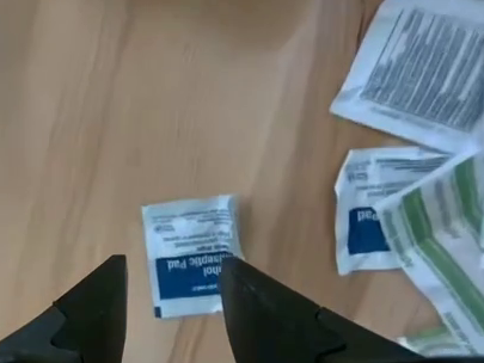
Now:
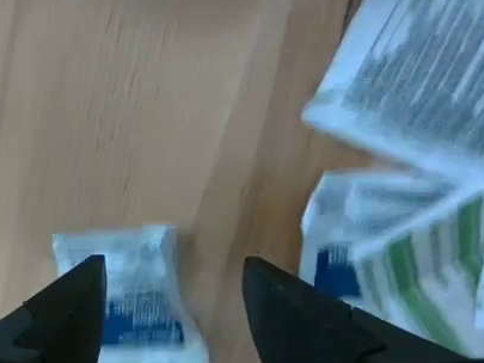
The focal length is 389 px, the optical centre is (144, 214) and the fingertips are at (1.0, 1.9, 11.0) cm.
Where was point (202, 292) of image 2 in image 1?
[258, 249]
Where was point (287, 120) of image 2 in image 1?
[318, 113]
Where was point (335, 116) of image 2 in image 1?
[355, 108]
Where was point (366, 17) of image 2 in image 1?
[373, 35]
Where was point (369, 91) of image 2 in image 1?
[380, 88]
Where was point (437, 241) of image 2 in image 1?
[443, 199]
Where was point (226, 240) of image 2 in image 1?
[276, 205]
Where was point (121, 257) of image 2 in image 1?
[194, 222]
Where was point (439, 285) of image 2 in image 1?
[449, 236]
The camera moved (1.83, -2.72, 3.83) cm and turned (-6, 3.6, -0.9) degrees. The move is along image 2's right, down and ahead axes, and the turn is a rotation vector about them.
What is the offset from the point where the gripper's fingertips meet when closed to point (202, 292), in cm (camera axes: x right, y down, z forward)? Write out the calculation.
Match in image 1: (258, 249)
Lens distortion: small
Corrected for the turn = (258, 249) rotated by (6, -3.6, 0.9) degrees = (231, 209)
Parallax in y = 209 − 292 = -83 px
Pixels from centre = 209 − 214 = -5 px
Depth = (focal length × move down − pixels from centre × move ahead) ÷ parallax = (389 × (-2.72) − (-5) × 3.83) ÷ (-83) = (-1058.08 − (-19.15)) ÷ (-83) = -1038.93 ÷ (-83) = 12.5 cm
Right of the camera = (x − centre x) × depth ÷ focal length = (202 − 144) × 12.5 ÷ 389 = 1.9 cm
Down from the camera = (y − centre y) × depth ÷ focal length = (292 − 214) × 12.5 ÷ 389 = 2.5 cm
From the fingertips = (right, down, depth) − fingertips = (1.9, 2.5, 12.5) − (1.0, 1.9, 11.0) = (0.9, 0.6, 1.5) cm
If I closed now, would that point be between the fingertips? maybe
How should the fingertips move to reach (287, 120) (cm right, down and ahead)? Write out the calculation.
Match in image 1: (318, 113)
Lens distortion: small
Corrected for the turn = (318, 113) rotated by (6, -3.6, 0.9) degrees = (296, 74)
Parallax in y = 74 − 120 = -46 px
Pixels from centre = 74 − 214 = -140 px
Depth = (focal length × move down − pixels from centre × move ahead) ÷ parallax = (389 × (-2.72) − (-140) × 3.83) ÷ (-46) = (-1058.08 − (-536.2)) ÷ (-46) = -521.88 ÷ (-46) = 11.3 cm
Right of the camera = (x − centre x) × depth ÷ focal length = (287 − 144) × 11.3 ÷ 389 = 4.2 cm
Down from the camera = (y − centre y) × depth ÷ focal length = (120 − 214) × 11.3 ÷ 389 = -2.7 cm
From the fingertips = (right, down, depth) − fingertips = (4.2, -2.7, 11.3) − (1.0, 1.9, 11.0) = (3.2, -4.6, 0.3) cm
If I closed now, would that point be between the fingertips? no
